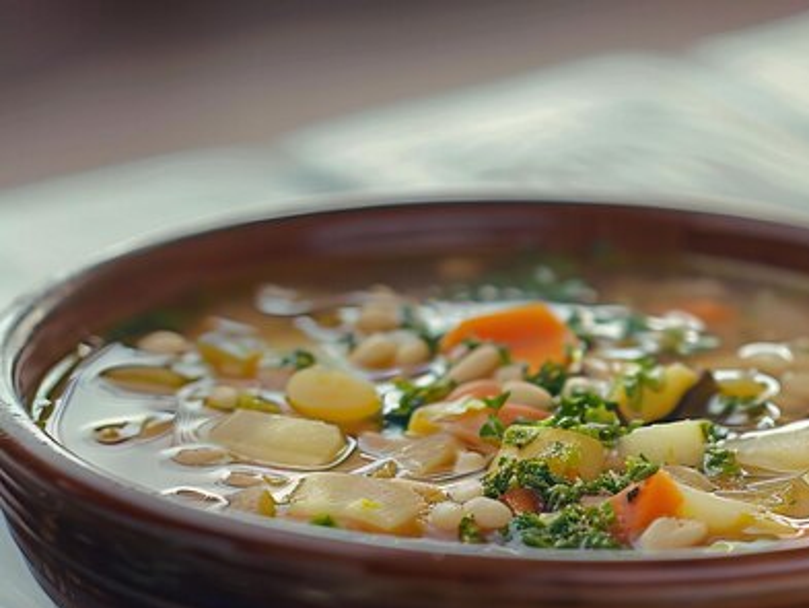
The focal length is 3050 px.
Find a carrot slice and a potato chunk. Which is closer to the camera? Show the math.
Carrot slice: pixel (519, 334), depth ≈ 52.0 cm
Potato chunk: pixel (357, 503), depth ≈ 42.9 cm
Comparison: 42.9 < 52.0
Closer to the camera: potato chunk
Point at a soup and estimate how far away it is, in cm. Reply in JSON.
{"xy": [552, 407], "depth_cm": 47.9}
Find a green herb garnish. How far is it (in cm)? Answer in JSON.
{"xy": [567, 528], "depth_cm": 41.8}
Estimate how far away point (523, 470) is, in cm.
43.7
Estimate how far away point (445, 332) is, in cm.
52.7
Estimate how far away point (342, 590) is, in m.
0.385
